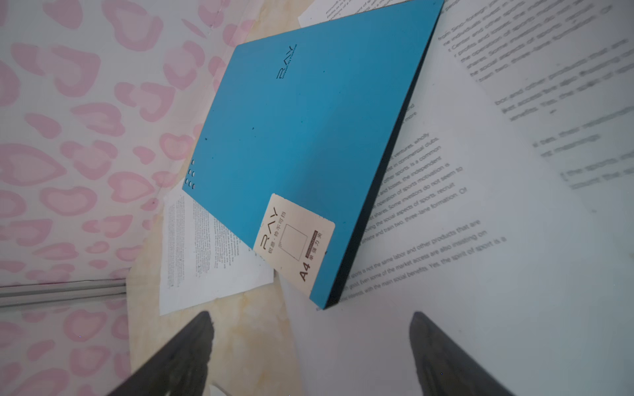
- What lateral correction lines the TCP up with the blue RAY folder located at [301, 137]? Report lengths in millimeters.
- To be in line with the blue RAY folder located at [301, 137], the fingertips should slide 4 mm left.
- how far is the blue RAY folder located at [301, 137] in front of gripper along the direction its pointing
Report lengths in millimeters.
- To be level with the blue RAY folder located at [301, 137], the gripper must still advance 159 mm.
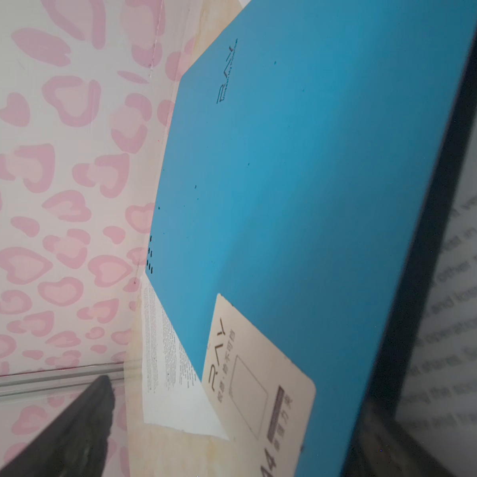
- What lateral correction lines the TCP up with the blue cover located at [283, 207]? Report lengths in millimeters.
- To be in line with the blue cover located at [283, 207], the fingertips should slide 29 mm right.
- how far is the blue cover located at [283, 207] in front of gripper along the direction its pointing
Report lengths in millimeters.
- To be level with the blue cover located at [283, 207], the gripper must still advance 49 mm.
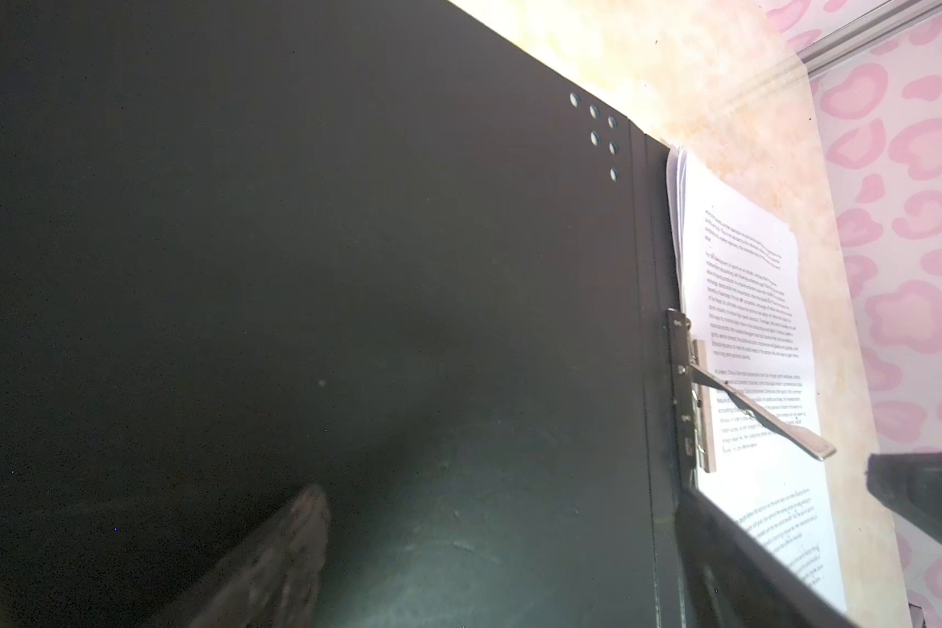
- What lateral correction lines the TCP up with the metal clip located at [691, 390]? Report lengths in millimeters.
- To be in line with the metal clip located at [691, 390], the fingertips should slide 113 mm right.
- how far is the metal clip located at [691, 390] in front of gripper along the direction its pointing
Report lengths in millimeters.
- To be level with the metal clip located at [691, 390], the gripper must still advance 104 mm.
